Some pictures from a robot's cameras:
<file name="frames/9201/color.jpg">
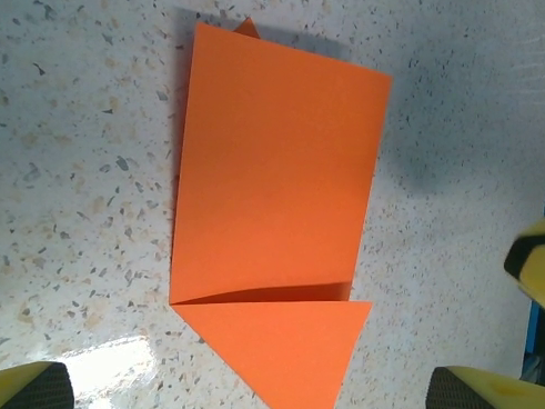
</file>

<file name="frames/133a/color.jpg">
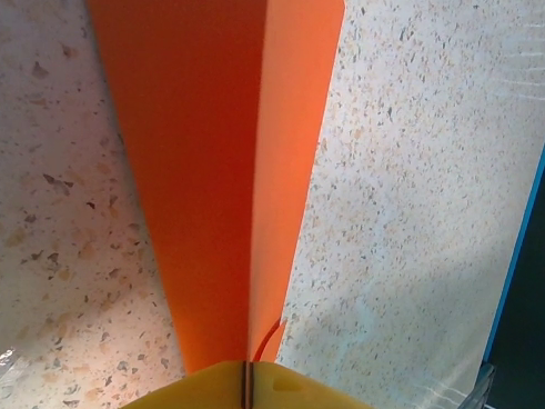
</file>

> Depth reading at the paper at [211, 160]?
11cm
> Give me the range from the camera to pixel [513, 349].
59cm
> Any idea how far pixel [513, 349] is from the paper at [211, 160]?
63cm
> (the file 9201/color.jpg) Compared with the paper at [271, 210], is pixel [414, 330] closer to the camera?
no
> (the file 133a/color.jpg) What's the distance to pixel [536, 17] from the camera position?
35cm
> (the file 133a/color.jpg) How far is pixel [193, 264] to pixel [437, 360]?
33cm
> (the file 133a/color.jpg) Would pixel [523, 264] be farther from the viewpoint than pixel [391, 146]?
yes
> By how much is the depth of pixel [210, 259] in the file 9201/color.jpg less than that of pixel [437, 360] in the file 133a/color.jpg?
22cm
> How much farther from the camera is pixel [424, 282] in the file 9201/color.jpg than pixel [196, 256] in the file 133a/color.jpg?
20cm
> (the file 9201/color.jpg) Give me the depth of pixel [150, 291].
14cm
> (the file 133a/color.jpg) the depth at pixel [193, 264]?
11cm
